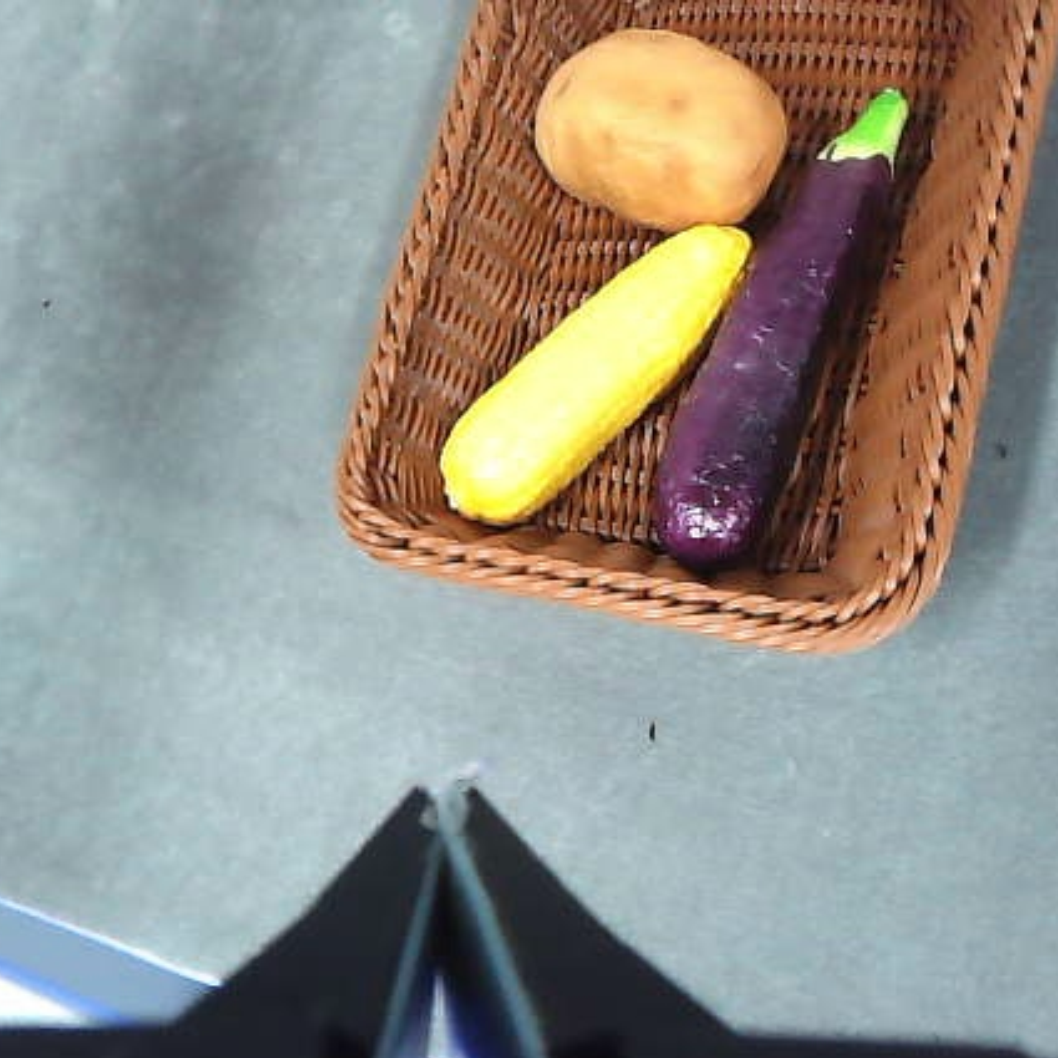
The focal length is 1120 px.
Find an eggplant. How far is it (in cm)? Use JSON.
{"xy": [782, 324], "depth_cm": 35.9}
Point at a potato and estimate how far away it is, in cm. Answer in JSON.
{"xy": [663, 125], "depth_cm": 36.7}
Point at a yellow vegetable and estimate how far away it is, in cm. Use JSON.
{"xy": [591, 377], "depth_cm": 37.0}
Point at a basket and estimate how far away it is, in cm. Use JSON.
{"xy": [411, 499], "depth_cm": 39.0}
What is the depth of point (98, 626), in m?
0.466
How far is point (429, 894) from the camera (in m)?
0.102
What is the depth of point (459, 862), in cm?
10.7
